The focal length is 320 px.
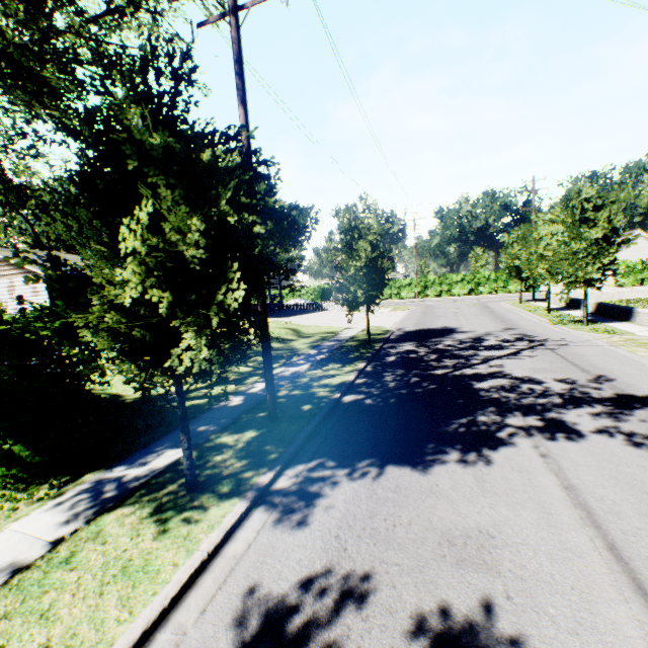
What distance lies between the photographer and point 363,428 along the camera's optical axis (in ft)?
23.8

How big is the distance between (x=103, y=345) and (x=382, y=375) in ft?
28.3

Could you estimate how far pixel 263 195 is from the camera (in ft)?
18.6

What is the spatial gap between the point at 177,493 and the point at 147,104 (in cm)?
565

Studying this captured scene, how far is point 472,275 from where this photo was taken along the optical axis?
46812 mm

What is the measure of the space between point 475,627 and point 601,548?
1.95 m

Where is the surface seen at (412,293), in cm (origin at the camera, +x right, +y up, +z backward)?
(1359, 474, -4972)

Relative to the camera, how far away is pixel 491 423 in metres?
7.00

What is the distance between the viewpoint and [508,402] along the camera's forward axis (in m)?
8.06

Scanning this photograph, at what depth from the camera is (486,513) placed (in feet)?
14.5

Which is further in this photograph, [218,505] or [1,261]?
[1,261]

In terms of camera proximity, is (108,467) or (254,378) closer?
(108,467)

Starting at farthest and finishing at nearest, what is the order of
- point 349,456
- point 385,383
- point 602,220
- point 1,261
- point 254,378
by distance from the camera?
point 1,261 → point 602,220 → point 254,378 → point 385,383 → point 349,456

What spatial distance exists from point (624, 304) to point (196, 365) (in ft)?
104

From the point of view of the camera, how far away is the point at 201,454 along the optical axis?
253 inches

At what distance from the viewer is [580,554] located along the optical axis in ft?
12.1

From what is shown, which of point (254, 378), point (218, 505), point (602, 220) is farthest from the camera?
point (602, 220)

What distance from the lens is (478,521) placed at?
4273 millimetres

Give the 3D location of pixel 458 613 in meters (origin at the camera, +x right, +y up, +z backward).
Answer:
(1.30, -2.80, -3.14)

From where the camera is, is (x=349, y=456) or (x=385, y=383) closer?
(x=349, y=456)

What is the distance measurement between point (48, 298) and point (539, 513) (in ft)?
80.1

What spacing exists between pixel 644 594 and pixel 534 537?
3.19ft

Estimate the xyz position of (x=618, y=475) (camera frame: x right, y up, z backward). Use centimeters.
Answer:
(452, -232, -498)
